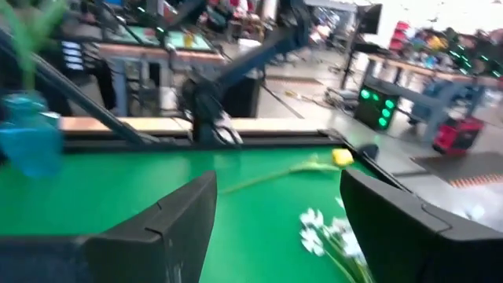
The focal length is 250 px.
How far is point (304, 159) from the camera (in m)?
0.60
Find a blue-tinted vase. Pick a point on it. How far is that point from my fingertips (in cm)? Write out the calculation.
Where the fingertips would meet: pixel (275, 182), depth ≈ 10.9 cm
Blue-tinted vase: pixel (30, 133), depth ≈ 38.4 cm
Ahead = object depth - fingertip depth = 38.4 - 10.9 = 27.5 cm
Right of the fingertips ≈ -34.7 cm
Down from the fingertips ≈ -2.8 cm
Total distance = √(ahead² + right² + down²) = √(27.5² + (-34.7)² + (-2.8)²) = 44.4 cm
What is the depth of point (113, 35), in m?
1.79
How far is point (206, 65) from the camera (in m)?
1.74
